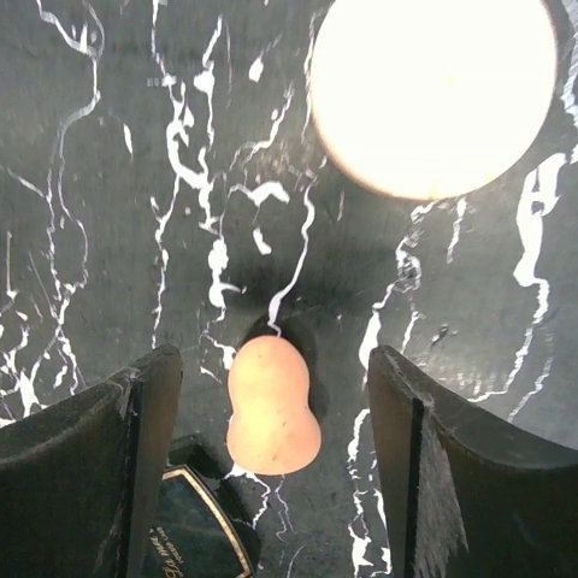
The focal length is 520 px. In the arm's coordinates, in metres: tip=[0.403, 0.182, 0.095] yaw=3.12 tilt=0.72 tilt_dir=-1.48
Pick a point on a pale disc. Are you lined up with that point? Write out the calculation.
Pale disc: at (434, 75)
Where the gripper would land, going straight down: (295, 308)
Gap right in the image ≈ 0.052 m
Gap up in the image ≈ 0.090 m
Image right, in the arm's axes = (cos(yaw), sin(yaw)) = (cos(3.12), sin(3.12)) = (-1.000, 0.022)
Image up, in the arm's axes = (-sin(yaw), cos(yaw)) = (-0.022, -1.000)
Move = gap right * image right + gap up * image up = 0.052 * (-1.000, 0.022) + 0.090 * (-0.022, -1.000) = (-0.054, -0.089) m
Target = tip + move = (0.403, 0.182) + (-0.054, -0.089) = (0.349, 0.093) m
Length of the move = sqrt((-0.054)^2 + (-0.089)^2) = 0.104 m
Lined up (within 0.02 m)? 0.104 >= 0.02, so no
